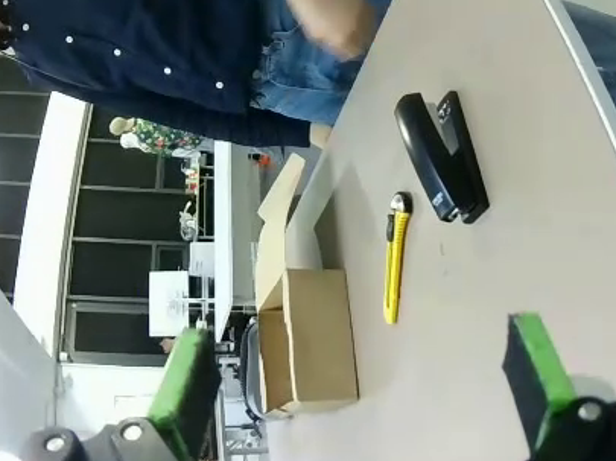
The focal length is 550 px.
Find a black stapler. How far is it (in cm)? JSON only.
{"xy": [441, 145], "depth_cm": 44.4}
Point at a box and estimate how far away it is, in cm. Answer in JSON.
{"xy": [309, 376], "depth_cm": 66.7}
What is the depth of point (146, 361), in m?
5.79
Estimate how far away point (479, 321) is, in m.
0.43
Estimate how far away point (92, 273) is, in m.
6.02
